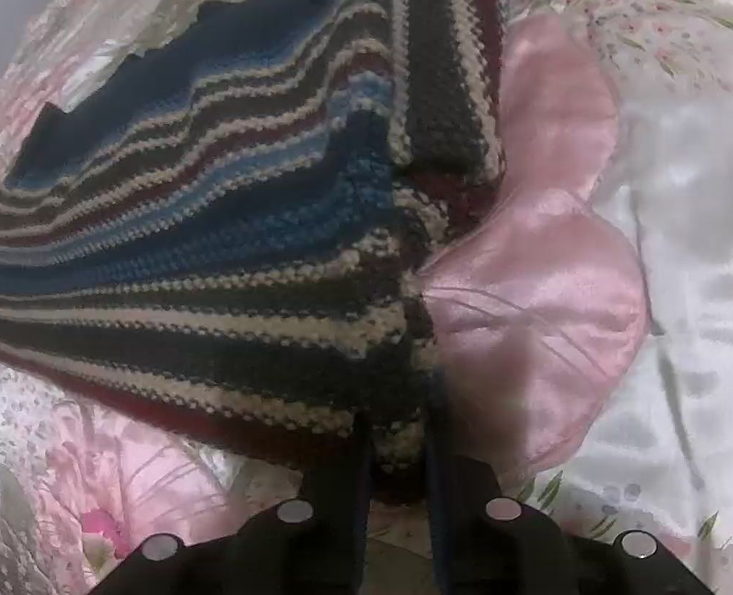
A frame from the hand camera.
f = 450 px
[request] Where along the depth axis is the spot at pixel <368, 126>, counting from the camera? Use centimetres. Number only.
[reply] 12.1
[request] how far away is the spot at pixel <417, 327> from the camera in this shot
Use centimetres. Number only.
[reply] 11.0
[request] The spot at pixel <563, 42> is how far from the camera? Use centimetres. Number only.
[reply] 12.5
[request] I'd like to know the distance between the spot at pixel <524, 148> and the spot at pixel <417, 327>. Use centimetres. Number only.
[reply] 6.3
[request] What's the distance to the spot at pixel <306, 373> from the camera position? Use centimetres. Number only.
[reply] 12.0
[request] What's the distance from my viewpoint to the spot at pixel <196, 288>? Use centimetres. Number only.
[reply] 16.0
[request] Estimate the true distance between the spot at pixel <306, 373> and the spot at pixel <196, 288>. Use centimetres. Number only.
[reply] 6.7
